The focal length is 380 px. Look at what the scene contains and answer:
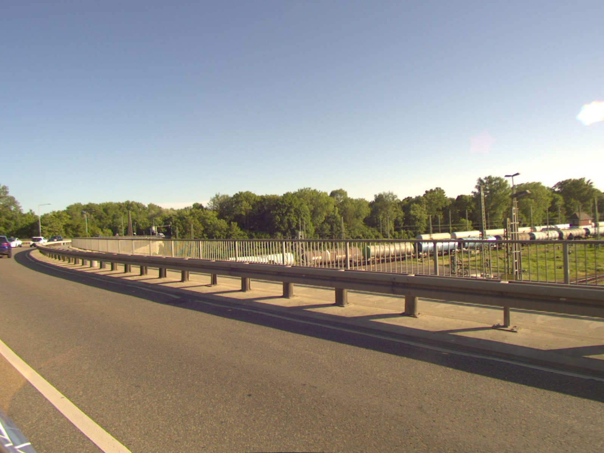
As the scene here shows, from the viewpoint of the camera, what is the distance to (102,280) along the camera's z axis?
1212 cm

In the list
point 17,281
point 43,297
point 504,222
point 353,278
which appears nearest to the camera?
point 353,278

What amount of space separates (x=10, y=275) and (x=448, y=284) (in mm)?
16622

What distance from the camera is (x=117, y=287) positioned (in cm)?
1043

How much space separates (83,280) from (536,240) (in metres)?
12.8

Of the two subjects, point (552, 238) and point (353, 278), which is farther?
point (552, 238)

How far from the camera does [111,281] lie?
1168 centimetres

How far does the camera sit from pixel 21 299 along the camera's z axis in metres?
8.54

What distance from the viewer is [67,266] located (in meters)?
17.3

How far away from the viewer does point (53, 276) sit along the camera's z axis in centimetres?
1388

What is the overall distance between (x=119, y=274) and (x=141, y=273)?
1.34 m

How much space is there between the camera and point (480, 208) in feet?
192

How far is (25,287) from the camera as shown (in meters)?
10.8

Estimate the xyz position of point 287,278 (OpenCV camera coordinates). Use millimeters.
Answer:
(-278, 964, 7233)

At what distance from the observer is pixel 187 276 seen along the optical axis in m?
10.3

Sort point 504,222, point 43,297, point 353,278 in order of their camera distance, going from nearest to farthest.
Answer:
point 353,278
point 43,297
point 504,222

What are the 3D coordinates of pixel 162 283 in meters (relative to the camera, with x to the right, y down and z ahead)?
(-3.80, 1.52, 10.16)

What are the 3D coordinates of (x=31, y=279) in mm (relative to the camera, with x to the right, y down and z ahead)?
(-9385, 1795, 12786)

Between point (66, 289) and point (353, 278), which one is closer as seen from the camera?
point (353, 278)

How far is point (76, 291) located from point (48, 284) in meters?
2.30

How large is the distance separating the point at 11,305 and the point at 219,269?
436 centimetres

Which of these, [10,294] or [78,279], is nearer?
[10,294]

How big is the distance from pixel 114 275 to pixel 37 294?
3396mm
